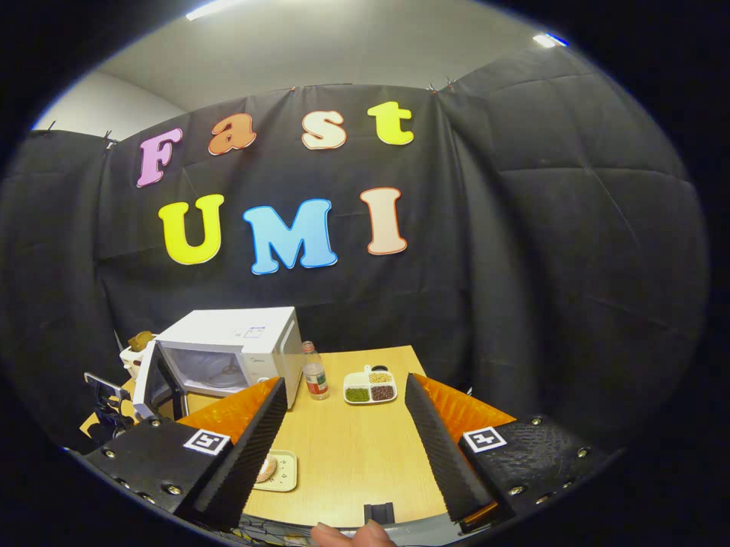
Q1. How far off is pixel (309, 410) from whoever took this picture?
(1) 54.7 centimetres
(2) 94.9 centimetres
(3) 31.6 centimetres
(4) 18.2 centimetres
A1. 1

Q2. How far off is pixel (176, 188) from whoever took this picture?
(1) 46.5 centimetres
(2) 75.4 centimetres
(3) 122.1 centimetres
(4) 28.7 centimetres
A2. 2

Q3. How far off is pixel (531, 232) from whoever took this picture?
(1) 36.1 centimetres
(2) 63.7 centimetres
A3. 2

Q4. How far off is pixel (227, 359) from whoever took this picture?
(1) 97.0 centimetres
(2) 53.8 centimetres
A4. 2

Q5. How far off is pixel (370, 406) from whoever took this picture?
(1) 56.5 centimetres
(2) 94.2 centimetres
(3) 33.9 centimetres
A5. 1

